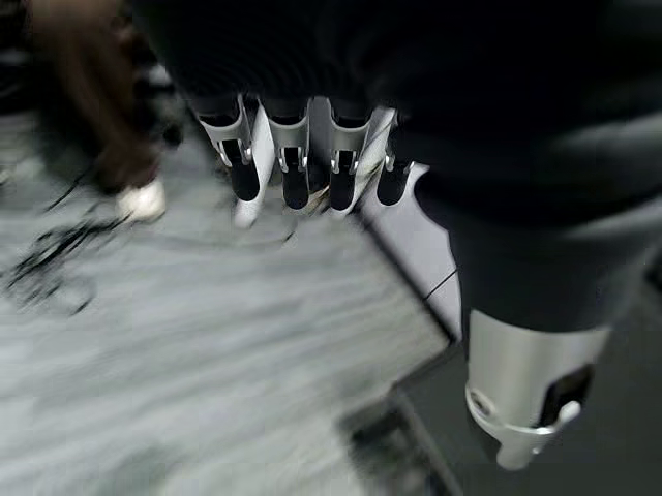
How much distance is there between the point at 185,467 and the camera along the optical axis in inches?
21.22

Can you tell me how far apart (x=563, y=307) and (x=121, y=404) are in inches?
26.92

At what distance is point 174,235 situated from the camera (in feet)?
2.71

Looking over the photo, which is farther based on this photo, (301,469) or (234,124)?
(301,469)

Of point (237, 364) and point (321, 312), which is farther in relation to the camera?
point (321, 312)

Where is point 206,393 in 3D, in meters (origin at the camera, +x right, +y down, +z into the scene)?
(-0.247, 0.241, 0.620)

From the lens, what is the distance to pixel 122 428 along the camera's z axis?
541mm

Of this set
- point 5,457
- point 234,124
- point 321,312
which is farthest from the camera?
point 321,312

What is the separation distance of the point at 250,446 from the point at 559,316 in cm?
63.6

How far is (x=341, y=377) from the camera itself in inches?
29.61

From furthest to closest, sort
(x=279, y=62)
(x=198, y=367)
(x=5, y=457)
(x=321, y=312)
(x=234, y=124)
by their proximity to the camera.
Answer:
(x=321, y=312)
(x=198, y=367)
(x=5, y=457)
(x=234, y=124)
(x=279, y=62)

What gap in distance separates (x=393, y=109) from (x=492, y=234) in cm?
3.4

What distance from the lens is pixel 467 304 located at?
96 millimetres

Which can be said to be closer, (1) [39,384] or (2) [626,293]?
(2) [626,293]

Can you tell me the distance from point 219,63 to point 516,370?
112 millimetres

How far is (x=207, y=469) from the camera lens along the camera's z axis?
0.55m

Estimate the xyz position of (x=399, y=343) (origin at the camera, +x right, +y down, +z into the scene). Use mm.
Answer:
(179, 210, 888)

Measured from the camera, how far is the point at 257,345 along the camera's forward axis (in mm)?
722

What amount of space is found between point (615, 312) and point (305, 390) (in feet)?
2.24

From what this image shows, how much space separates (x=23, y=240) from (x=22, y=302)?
0.517 feet

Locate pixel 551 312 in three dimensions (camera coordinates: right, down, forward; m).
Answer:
(0.054, 0.011, 0.079)

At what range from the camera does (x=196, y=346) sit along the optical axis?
2.196 feet

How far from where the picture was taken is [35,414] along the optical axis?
0.51 m
